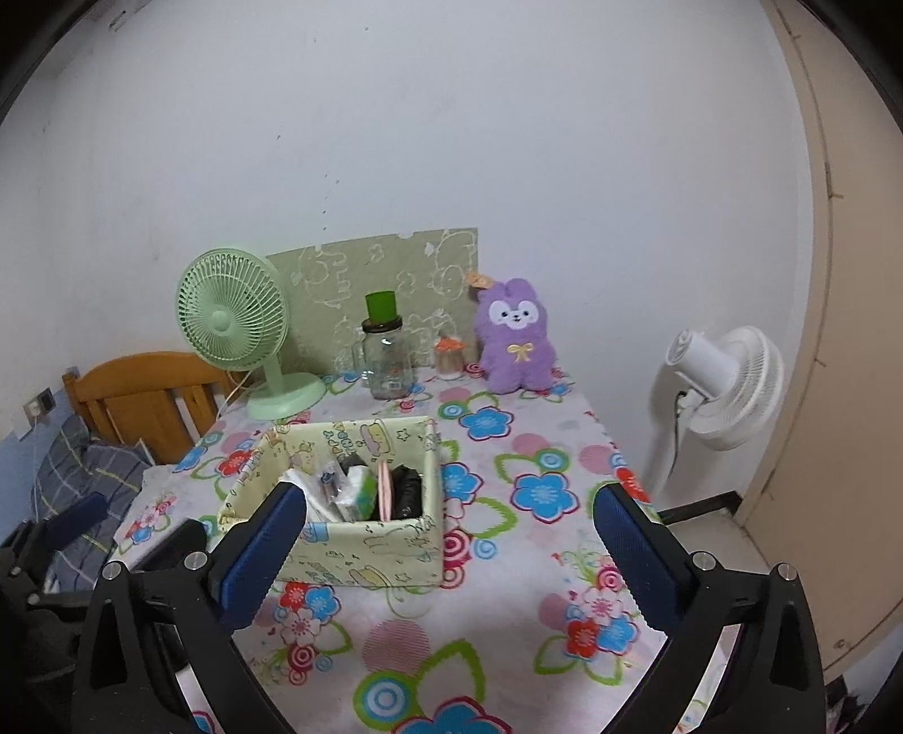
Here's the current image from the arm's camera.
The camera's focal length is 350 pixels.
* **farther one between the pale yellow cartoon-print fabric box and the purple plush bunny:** The purple plush bunny.
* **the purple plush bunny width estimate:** 4.7 in.
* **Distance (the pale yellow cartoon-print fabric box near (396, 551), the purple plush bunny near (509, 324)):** 17.7 in.
